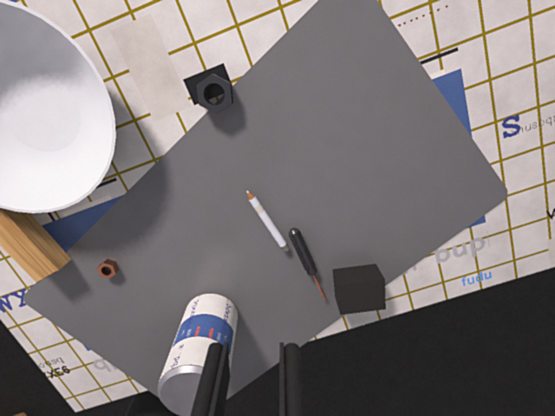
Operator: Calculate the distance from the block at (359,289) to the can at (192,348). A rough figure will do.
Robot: The 3D distance between the block at (359,289) and the can at (192,348) comes to 0.19 meters.
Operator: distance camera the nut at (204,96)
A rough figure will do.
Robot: Looking through the camera, the nut at (204,96) is about 0.33 meters away.
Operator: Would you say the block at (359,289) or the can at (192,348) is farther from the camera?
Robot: Between the block at (359,289) and the can at (192,348), the greater distance from the camera belongs to the block.
